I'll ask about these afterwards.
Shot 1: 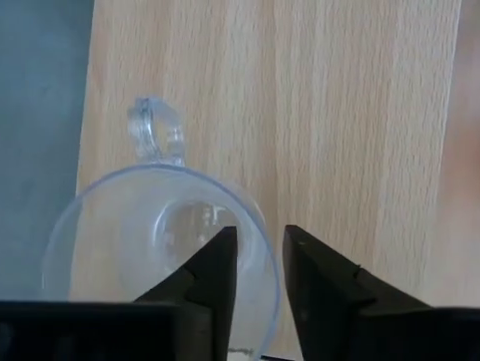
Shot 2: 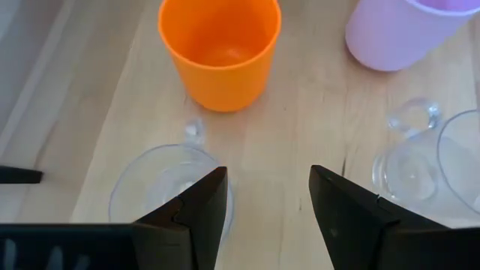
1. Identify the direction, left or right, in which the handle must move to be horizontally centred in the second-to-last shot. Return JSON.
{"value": "right"}
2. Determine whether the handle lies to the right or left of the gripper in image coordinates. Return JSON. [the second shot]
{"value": "right"}
